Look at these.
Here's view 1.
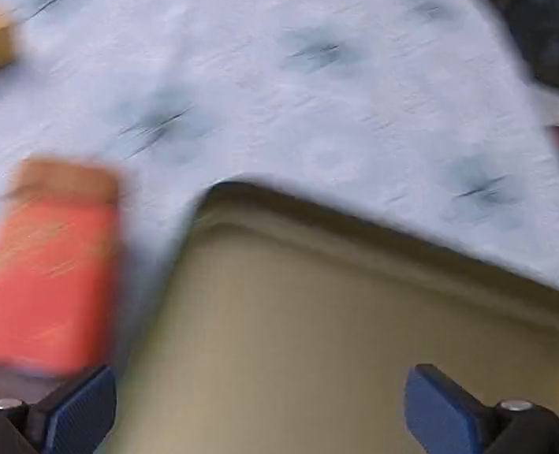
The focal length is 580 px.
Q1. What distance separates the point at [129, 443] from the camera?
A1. 10.9 inches.

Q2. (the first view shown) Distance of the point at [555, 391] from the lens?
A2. 14.0 inches.

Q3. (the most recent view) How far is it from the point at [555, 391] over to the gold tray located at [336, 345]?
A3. 6.3 inches.

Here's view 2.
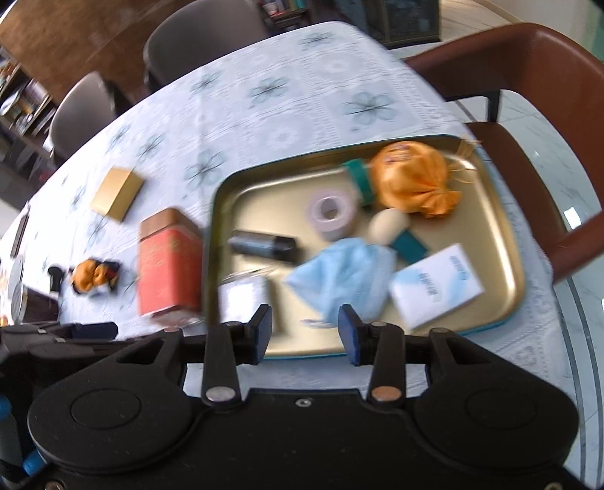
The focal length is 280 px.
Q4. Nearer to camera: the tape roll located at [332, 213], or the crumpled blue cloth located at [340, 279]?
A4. The crumpled blue cloth.

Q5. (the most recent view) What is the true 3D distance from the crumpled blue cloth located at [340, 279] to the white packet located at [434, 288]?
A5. 3.3 inches.

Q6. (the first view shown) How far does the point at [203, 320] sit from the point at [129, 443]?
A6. 3.2 inches.

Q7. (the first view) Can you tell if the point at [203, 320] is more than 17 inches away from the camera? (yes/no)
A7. No.

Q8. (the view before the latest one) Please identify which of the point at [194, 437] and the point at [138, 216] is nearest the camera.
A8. The point at [194, 437].

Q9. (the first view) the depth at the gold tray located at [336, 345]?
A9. 13.3 inches.

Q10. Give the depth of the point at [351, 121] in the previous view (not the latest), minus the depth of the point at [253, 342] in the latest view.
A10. 14.4 inches.

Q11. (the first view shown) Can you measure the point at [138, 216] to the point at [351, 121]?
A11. 7.6 inches.

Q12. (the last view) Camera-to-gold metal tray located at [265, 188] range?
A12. 13.4 inches.

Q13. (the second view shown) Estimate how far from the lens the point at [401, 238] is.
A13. 9.9 inches.

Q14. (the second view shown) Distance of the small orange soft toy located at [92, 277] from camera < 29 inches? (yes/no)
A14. Yes.

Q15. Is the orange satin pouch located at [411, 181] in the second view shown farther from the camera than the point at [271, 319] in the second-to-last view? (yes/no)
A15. No.

